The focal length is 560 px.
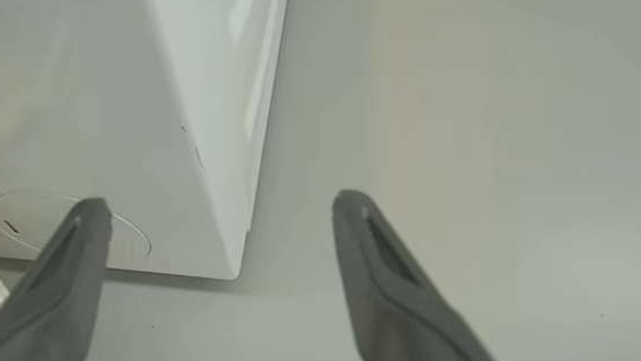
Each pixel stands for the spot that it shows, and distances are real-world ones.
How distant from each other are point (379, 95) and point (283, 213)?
0.15 metres

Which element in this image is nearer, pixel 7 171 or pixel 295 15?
pixel 7 171

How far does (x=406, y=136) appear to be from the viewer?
1.627 feet

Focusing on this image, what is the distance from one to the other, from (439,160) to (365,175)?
2.40 inches

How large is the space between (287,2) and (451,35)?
6.72 inches

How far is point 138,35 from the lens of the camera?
0.20 meters

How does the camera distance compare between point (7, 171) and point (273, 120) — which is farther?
point (273, 120)

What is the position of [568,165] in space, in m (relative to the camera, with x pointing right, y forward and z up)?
(0.190, 0.478, 0.013)

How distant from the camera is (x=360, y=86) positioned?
20.85 inches

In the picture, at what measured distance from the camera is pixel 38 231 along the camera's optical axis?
35.2 cm

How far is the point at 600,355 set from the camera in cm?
39.8

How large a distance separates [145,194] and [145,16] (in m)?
0.13

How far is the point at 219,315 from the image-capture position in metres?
0.41

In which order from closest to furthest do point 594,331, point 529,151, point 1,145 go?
point 1,145, point 594,331, point 529,151

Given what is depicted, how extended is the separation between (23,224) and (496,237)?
1.093 feet

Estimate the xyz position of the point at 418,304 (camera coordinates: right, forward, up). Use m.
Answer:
(0.013, 0.084, -0.017)

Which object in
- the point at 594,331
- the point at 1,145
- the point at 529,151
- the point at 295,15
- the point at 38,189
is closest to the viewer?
the point at 1,145

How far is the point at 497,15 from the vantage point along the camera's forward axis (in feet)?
1.89

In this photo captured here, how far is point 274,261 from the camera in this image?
43.3 cm

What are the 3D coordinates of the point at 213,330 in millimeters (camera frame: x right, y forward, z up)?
(-76, 403, -106)

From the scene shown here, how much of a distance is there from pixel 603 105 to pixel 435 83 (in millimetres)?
135

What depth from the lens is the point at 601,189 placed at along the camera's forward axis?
18.34 inches
